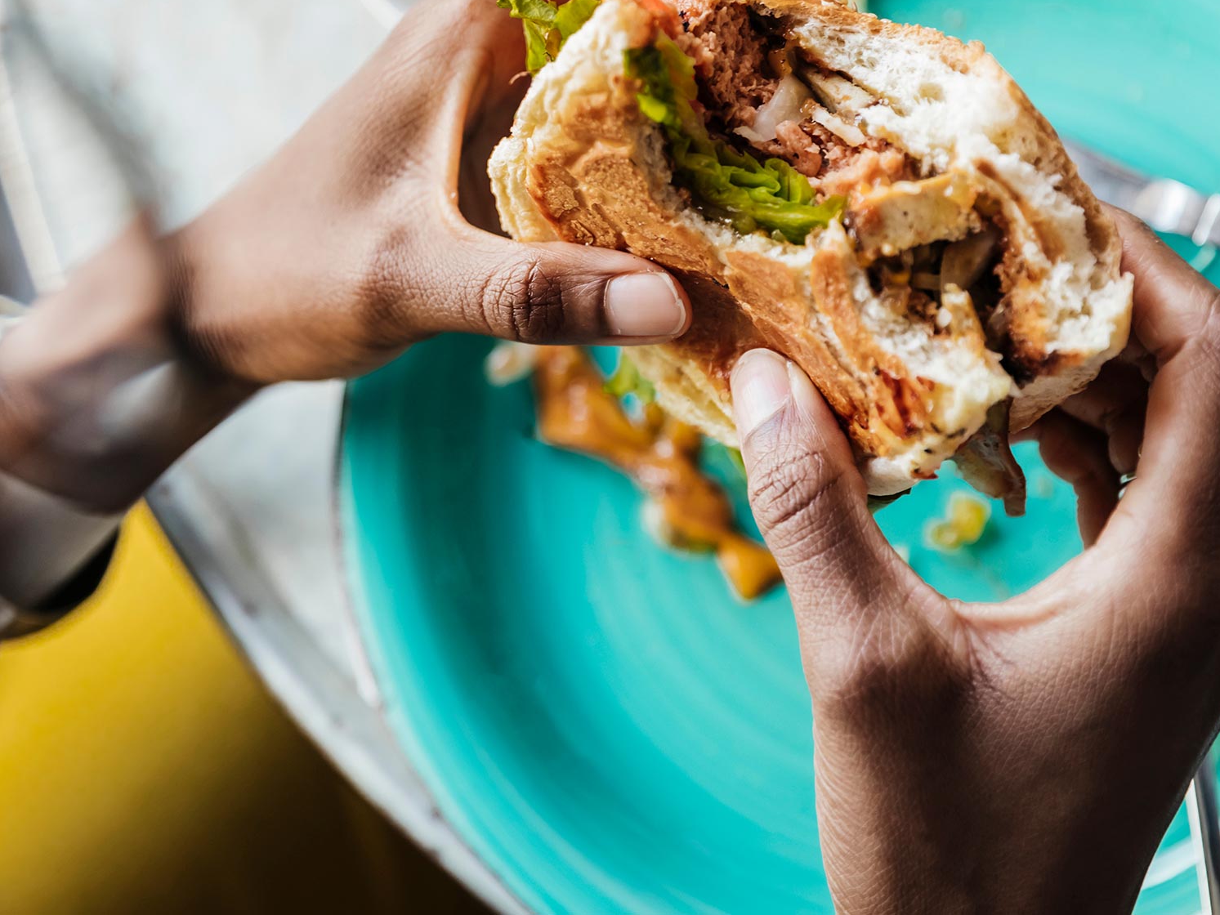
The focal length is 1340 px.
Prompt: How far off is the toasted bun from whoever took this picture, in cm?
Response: 20.8 centimeters

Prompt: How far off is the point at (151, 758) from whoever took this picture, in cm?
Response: 37.1 centimeters

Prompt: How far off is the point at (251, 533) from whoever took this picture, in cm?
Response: 35.2 centimeters

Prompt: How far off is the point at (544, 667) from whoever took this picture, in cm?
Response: 32.3 centimeters

